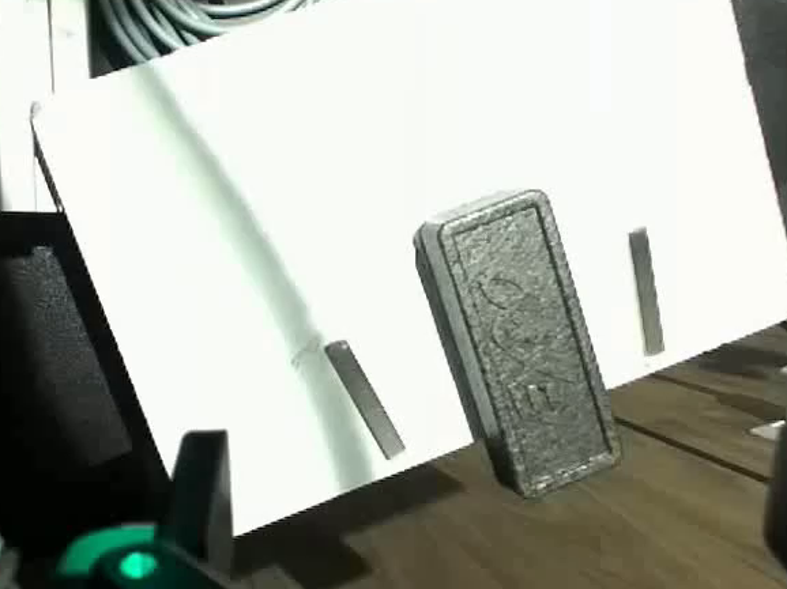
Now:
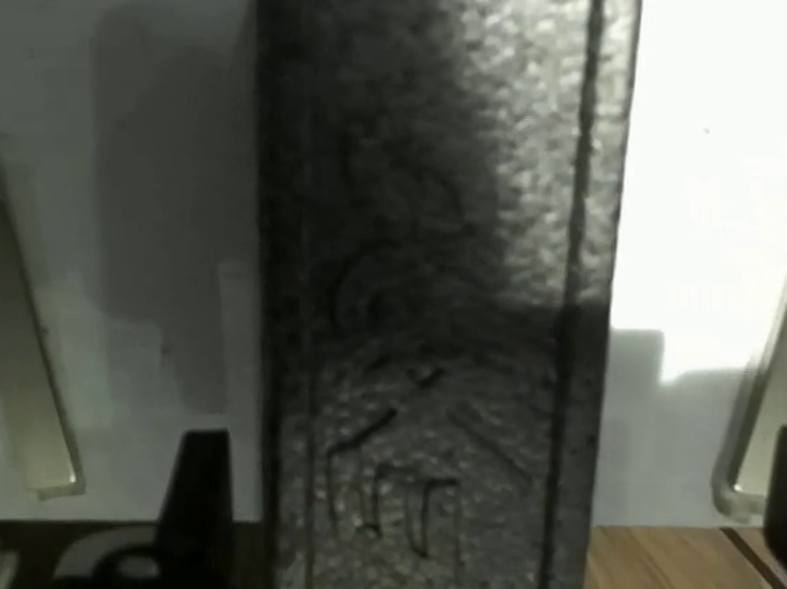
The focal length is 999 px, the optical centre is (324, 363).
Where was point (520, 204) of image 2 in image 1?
[554, 297]
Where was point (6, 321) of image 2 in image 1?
[372, 415]
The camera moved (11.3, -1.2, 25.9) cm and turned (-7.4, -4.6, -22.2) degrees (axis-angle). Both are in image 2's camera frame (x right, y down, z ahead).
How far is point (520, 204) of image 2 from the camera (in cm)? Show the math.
Same point in image 1: (554, 297)
Lens distortion: small
Without the rotation = (554, 297) rotated by (7.4, 4.6, 22.2) degrees = (675, 277)
Parallax in x = 675 - 520 = 155 px
Pixels from centre = 675 - 324 = 351 px
Depth = (focal length * move right - pixels from centre * move ahead) / parallax = (999 * 11.3 - 351 * 25.9) / 155 = (11288.7 - 9090.9) / 155 = 2197.8 / 155 = 14.2 cm
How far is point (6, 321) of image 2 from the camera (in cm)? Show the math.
Same point in image 1: (372, 415)
Lens distortion: small
Without the rotation = (372, 415) rotated by (7.4, 4.6, 22.2) degrees = (452, 319)
Parallax in x = 452 - 6 = 446 px
Pixels from centre = 452 - 324 = 128 px
Depth = (focal length * move right - pixels from centre * move ahead) / parallax = (999 * 11.3 - 128 * 25.9) / 446 = (11288.7 - 3315.2) / 446 = 7973.5 / 446 = 17.9 cm
